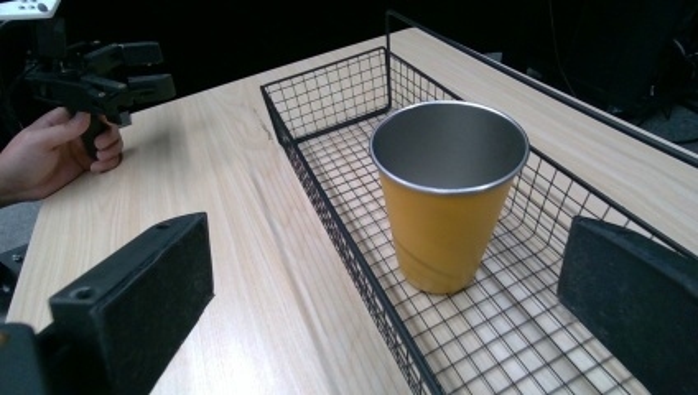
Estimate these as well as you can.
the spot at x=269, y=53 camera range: 41.5 inches.
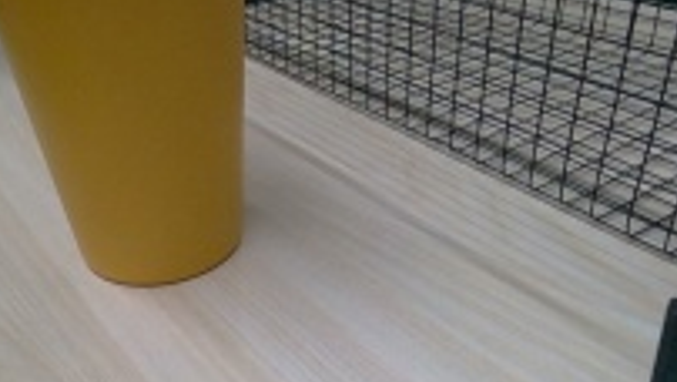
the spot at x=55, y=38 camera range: 7.2 inches.
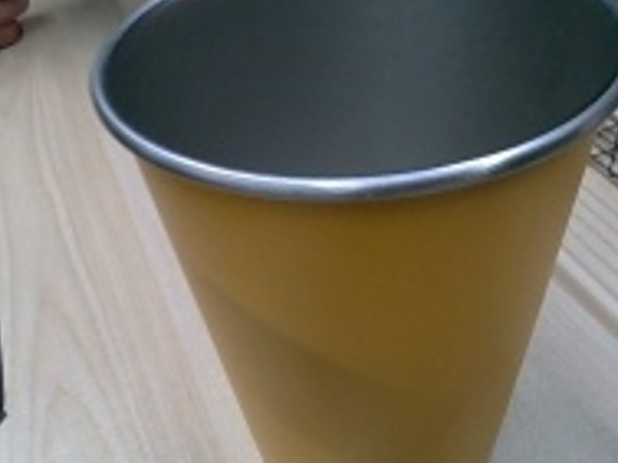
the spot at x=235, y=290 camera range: 4.3 inches.
